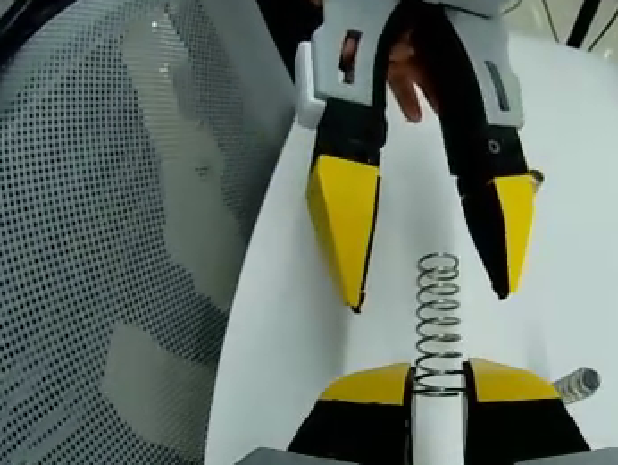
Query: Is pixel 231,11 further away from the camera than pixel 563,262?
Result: Yes.
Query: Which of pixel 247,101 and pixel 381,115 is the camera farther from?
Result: Pixel 247,101.
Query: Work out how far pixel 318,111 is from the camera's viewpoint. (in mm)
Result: Approx. 128 mm.
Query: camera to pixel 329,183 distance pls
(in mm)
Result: Approx. 122 mm.
